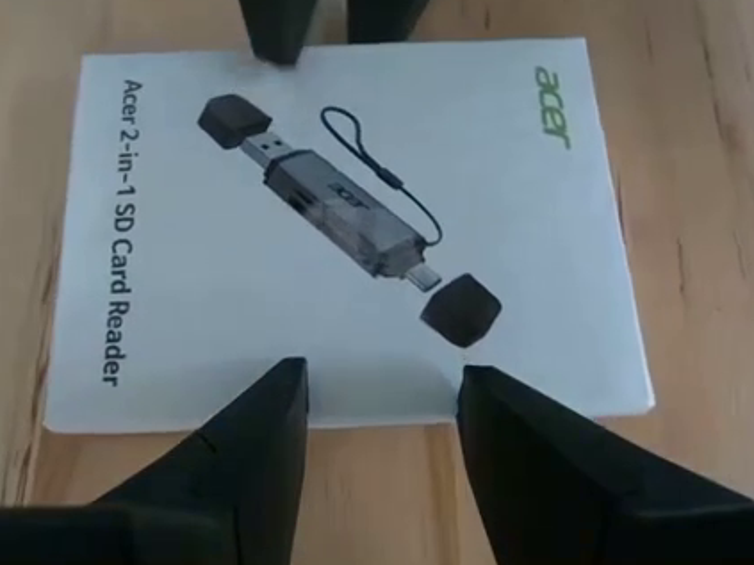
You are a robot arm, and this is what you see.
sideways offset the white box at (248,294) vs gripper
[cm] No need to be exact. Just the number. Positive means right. -3
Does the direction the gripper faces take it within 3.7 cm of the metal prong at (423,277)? Yes
